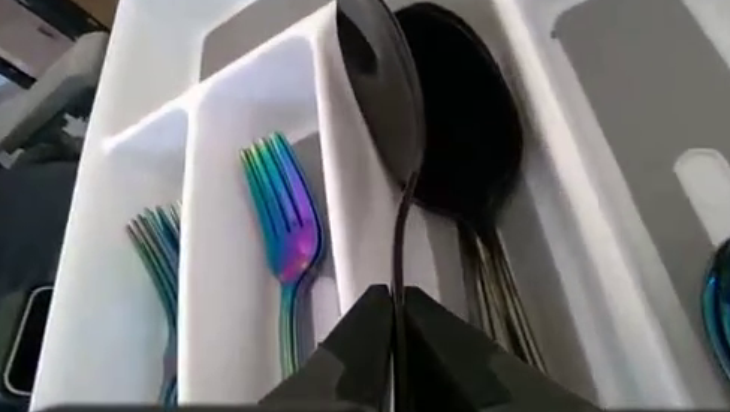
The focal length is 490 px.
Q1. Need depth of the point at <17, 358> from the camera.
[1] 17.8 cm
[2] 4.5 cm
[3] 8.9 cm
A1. [1]

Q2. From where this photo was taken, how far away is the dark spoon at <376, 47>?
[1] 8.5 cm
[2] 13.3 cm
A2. [2]

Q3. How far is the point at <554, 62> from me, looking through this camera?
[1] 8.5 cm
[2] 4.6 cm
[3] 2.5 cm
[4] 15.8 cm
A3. [4]

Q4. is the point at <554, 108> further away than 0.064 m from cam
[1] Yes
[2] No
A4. [1]

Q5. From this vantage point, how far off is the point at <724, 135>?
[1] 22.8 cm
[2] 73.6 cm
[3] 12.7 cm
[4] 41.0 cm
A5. [3]

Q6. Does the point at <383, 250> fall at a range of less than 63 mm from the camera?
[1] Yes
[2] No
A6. [2]

